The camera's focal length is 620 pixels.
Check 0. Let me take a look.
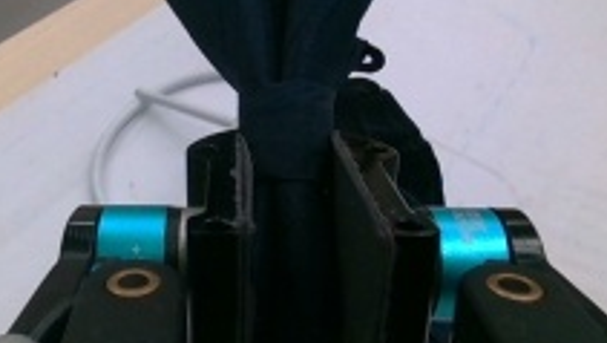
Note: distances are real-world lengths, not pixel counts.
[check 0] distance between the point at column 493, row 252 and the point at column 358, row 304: 0.019 m.
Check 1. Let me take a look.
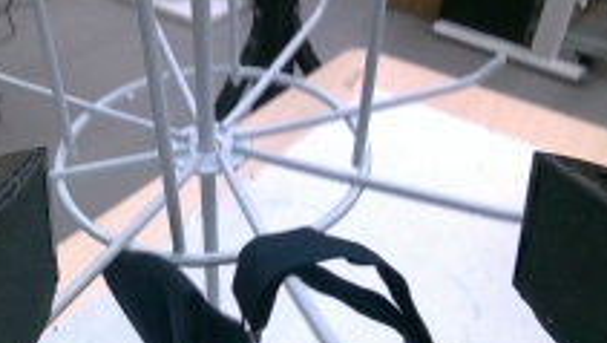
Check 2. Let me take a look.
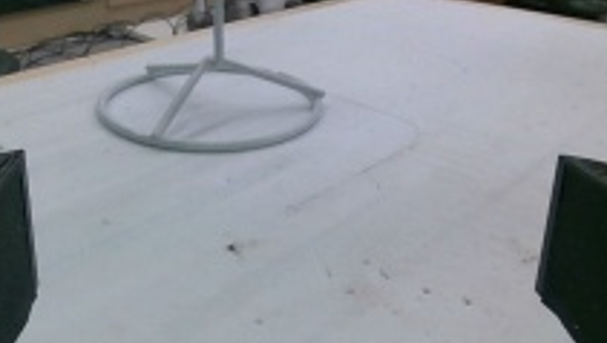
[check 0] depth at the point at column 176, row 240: 0.083 m.
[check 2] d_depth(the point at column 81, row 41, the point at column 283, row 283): 2.415 m.
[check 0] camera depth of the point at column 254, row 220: 0.087 m.
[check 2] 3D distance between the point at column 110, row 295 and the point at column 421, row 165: 0.175 m.
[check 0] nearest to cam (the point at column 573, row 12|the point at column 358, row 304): The point at column 358, row 304.
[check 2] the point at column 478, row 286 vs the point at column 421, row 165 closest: The point at column 478, row 286.
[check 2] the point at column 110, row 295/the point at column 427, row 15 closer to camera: The point at column 110, row 295.
